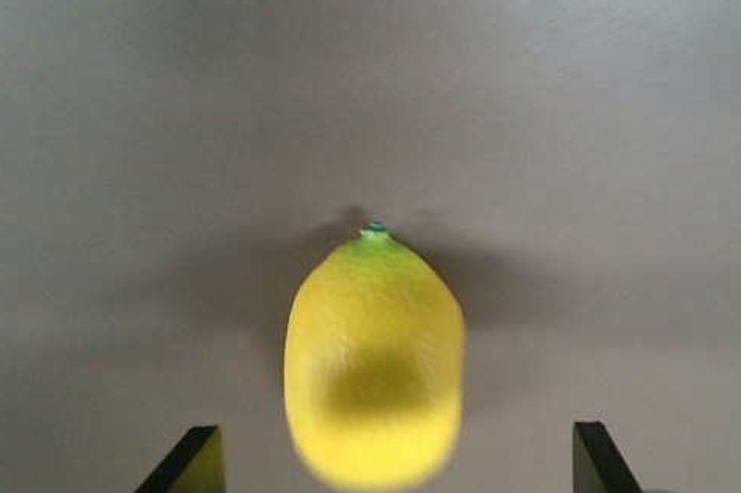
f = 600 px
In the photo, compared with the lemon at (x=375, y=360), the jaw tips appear lower.
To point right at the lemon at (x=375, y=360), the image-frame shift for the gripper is up.
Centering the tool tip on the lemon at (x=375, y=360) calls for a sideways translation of 0.8 cm to the left.
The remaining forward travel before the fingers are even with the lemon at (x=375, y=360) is 1.3 cm.
